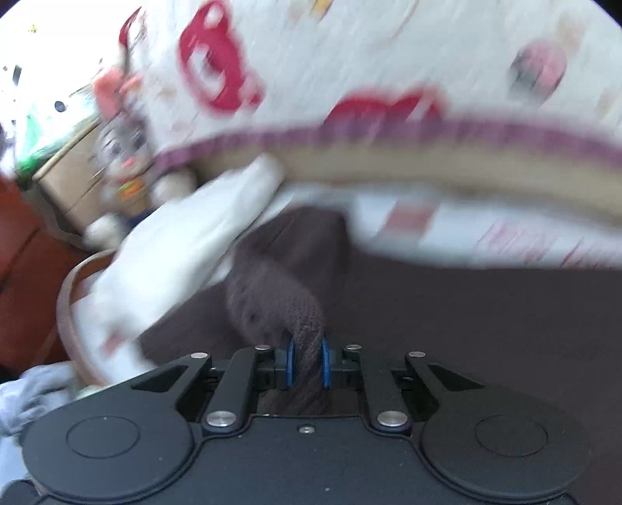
I'd like to know which is nearer the camera: the surface at (435, 271) or the surface at (115, 302). The surface at (435, 271).
Can you tell me whether the surface at (486, 282) or the surface at (84, 119) is closer to the camera? The surface at (486, 282).
Does the surface at (448, 298) lie farther from the camera than the surface at (470, 482)? Return a boolean. True
how far away is the surface at (487, 56) from the camera in this shot
In inches, please. 9.4 in.
Using depth, how far is the surface at (84, 119) from the surface at (470, 482) (inches)? 39.1 in.
